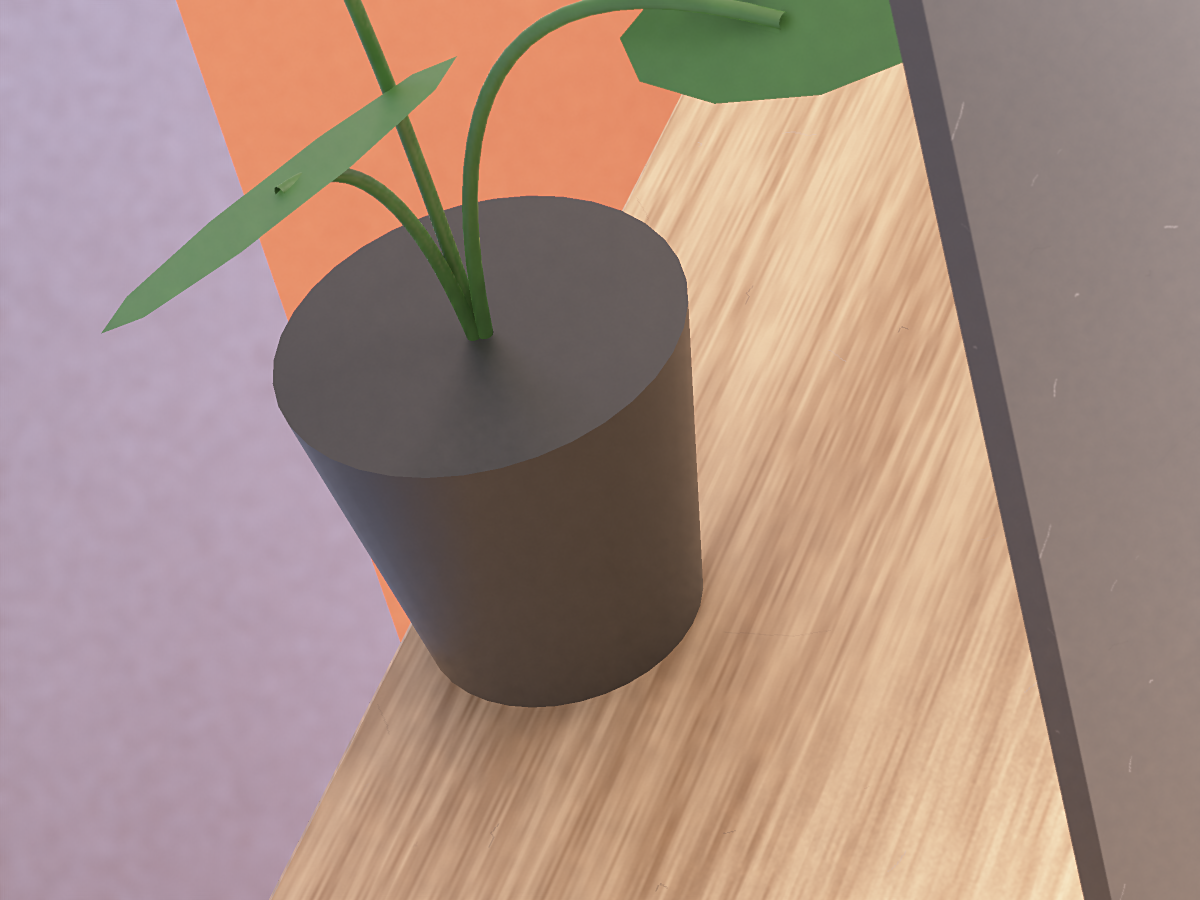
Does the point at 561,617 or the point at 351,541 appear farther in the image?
the point at 351,541

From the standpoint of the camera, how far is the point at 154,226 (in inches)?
59.92

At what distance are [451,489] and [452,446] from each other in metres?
0.011

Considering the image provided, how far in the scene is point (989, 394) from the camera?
2.337ft

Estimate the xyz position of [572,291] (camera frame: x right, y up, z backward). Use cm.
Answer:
(-0.7, 4.0, -109.6)

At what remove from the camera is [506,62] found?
3.295 feet

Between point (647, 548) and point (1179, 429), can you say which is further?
point (647, 548)

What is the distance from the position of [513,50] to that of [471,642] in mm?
181

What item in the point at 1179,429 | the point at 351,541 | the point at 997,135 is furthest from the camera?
the point at 351,541

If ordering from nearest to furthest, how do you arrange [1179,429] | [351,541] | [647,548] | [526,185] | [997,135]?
[997,135]
[1179,429]
[647,548]
[351,541]
[526,185]

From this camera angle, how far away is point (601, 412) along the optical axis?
1.059 metres

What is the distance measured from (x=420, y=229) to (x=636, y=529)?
96 millimetres

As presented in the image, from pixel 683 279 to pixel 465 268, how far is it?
6.1cm

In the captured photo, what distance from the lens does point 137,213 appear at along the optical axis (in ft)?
4.954

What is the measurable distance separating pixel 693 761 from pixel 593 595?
0.163 feet

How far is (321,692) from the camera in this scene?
1670 millimetres

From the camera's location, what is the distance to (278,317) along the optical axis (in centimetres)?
161.4

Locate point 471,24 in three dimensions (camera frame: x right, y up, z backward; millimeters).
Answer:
(-80, 266, -2696)

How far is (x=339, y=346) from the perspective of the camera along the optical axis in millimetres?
1101

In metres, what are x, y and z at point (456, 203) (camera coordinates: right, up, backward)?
(-0.085, 0.147, -2.561)

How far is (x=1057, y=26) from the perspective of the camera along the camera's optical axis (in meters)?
0.680

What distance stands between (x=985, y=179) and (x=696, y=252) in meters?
0.574

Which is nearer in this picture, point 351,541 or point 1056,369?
point 1056,369
